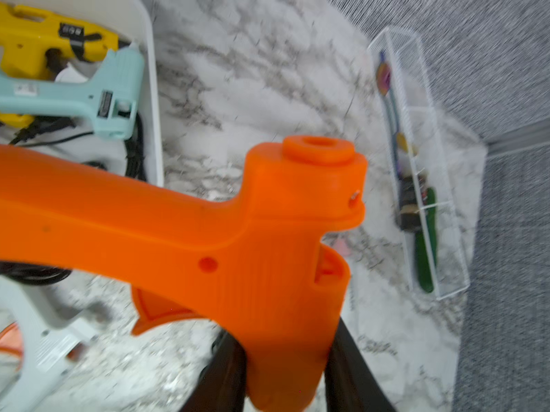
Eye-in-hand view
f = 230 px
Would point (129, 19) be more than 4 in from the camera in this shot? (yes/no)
yes

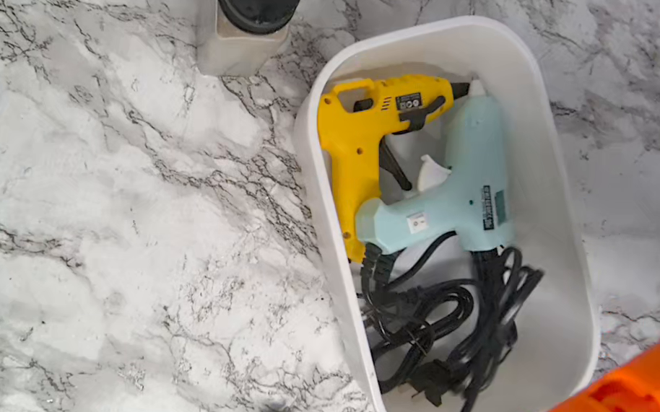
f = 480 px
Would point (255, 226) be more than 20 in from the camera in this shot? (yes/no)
no

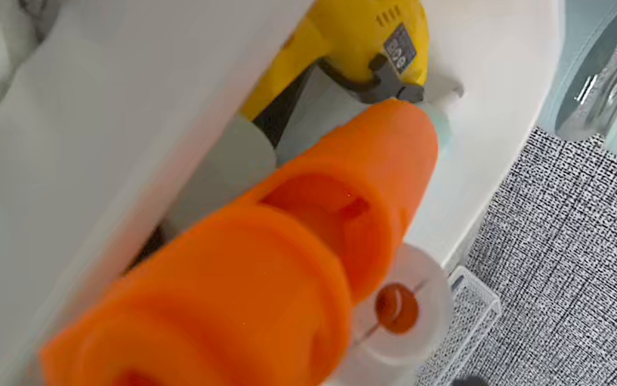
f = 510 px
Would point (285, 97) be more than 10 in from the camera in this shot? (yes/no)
no

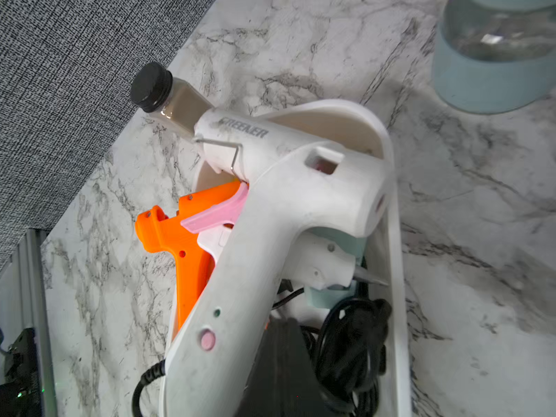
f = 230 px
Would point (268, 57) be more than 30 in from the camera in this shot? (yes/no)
no

